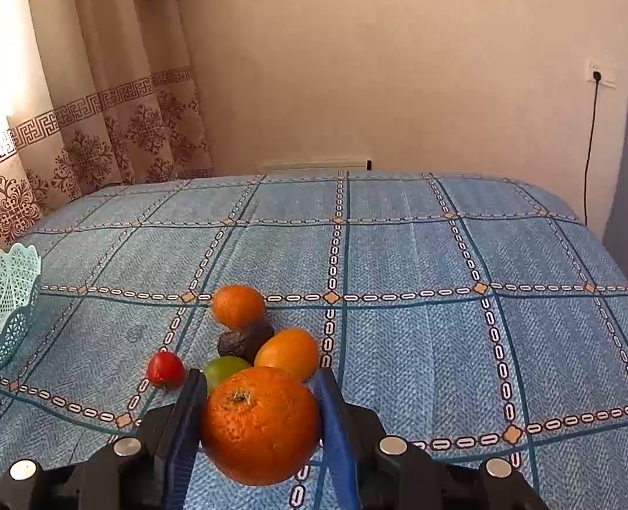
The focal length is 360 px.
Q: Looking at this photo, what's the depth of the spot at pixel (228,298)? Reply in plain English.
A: From the lens, the spot at pixel (228,298) is about 258 millimetres away.
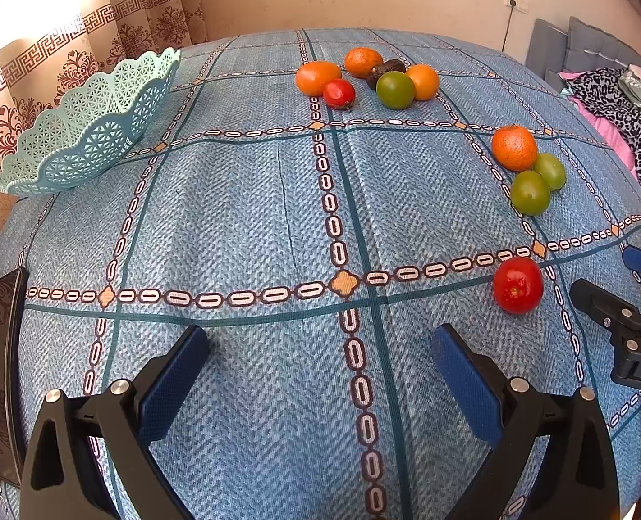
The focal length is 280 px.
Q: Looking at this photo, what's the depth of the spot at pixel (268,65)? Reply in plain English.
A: From the lens, the spot at pixel (268,65) is about 268 millimetres away.
